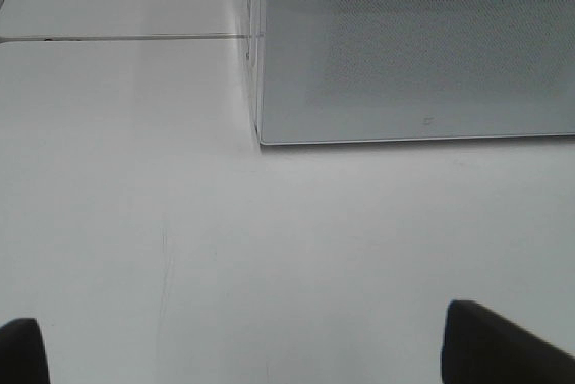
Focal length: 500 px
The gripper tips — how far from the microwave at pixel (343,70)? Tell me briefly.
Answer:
Measured from the fingertips, the microwave is 38.9 cm away.
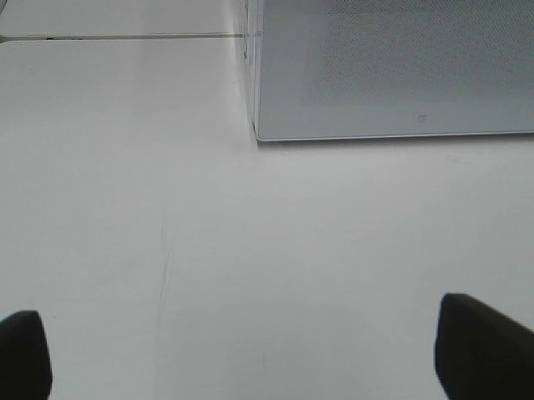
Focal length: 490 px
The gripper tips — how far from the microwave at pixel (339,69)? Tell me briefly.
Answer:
Measured from the fingertips, the microwave is 39.0 cm away.
